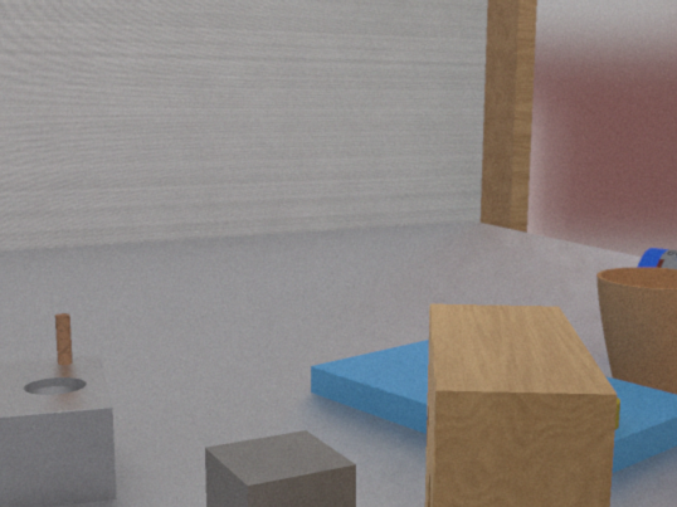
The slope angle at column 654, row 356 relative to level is 77 degrees.
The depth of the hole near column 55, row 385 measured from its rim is 0.4 centimetres.
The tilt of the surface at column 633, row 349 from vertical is 13 degrees.
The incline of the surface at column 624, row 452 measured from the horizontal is 90 degrees.
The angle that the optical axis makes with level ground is 9 degrees.
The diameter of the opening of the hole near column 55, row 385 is 2.9 centimetres.
